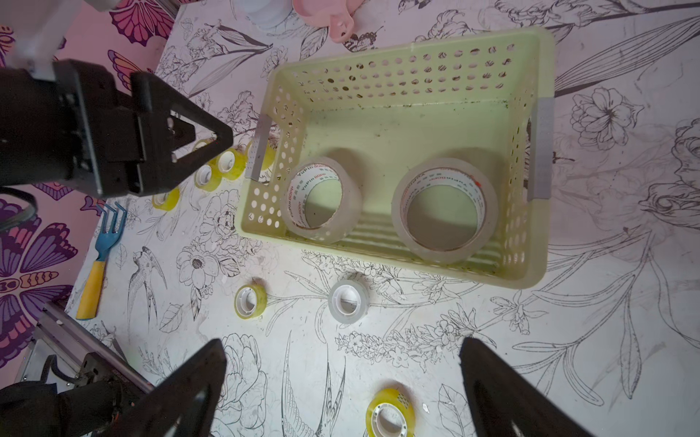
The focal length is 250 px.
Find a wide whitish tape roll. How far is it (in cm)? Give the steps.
Position in the image: (450, 172)
Opposite edges: (408, 246), (481, 173)
Size in the image = sqrt((481 - 408)^2 + (246 - 173)^2) = 103 px
Real size ≈ 9.9 cm
Depth = focal length * real size / size in the image = 250 * 9.9 / 103 = 24.0 cm
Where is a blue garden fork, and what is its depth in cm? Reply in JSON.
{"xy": [108, 239], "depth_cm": 50.1}
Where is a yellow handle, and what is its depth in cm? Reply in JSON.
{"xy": [93, 286], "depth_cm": 47.4}
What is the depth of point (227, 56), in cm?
50.0
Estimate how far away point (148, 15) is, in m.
0.60
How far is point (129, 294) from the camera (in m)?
0.45
